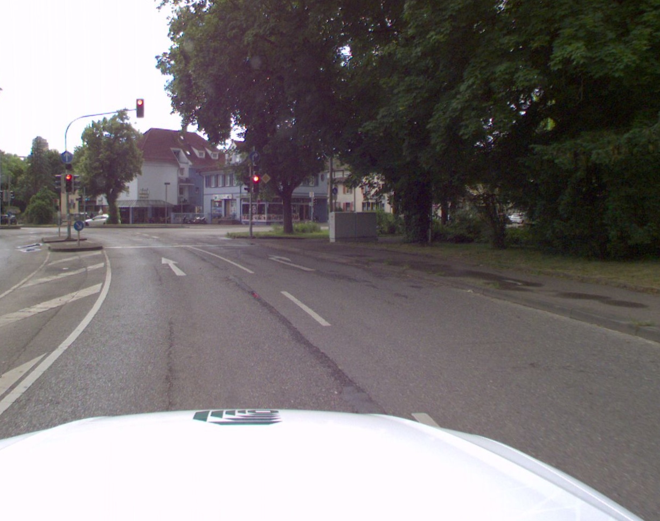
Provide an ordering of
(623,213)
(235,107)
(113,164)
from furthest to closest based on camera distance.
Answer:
(113,164)
(235,107)
(623,213)

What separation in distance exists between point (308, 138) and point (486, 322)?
16.5m

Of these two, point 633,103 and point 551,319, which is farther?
point 633,103

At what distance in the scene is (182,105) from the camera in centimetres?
2160

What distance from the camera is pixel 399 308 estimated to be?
27.0 feet

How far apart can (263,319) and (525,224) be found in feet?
31.3

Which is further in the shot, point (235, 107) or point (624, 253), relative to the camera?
point (235, 107)

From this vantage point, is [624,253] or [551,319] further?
[624,253]

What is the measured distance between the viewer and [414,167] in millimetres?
18306

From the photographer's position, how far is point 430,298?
9.08 m

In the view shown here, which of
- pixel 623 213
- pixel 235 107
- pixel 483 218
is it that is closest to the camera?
pixel 623 213

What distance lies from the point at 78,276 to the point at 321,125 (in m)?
10.9

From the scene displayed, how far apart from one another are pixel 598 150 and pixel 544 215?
11.1 feet

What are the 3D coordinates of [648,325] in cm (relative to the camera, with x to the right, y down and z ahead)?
(344, 68, 675)

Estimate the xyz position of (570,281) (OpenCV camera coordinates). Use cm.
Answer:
(412, 32, 1042)

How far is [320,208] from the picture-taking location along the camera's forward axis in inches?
2741

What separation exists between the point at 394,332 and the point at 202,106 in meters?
20.3

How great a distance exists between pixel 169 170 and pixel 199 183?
597 cm

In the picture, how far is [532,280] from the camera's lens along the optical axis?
10742mm

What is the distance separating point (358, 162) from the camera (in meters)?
18.3

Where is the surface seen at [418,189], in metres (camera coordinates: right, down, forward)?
(3.07, -2.67, 20.33)

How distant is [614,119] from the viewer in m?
12.4

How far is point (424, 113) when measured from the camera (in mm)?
13625
